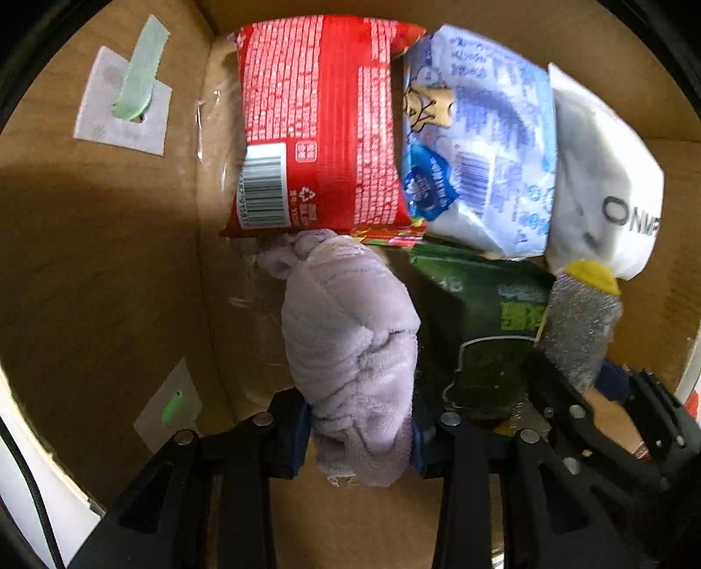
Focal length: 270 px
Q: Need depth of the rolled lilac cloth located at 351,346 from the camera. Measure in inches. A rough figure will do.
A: Approx. 3 inches
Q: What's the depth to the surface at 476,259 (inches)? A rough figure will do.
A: Approx. 5 inches
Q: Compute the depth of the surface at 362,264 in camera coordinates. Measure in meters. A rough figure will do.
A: Approx. 0.08 meters
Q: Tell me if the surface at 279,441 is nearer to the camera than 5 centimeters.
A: No
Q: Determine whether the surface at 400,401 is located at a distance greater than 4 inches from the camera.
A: No
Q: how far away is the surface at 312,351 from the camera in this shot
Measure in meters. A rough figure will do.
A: Approx. 0.08 meters
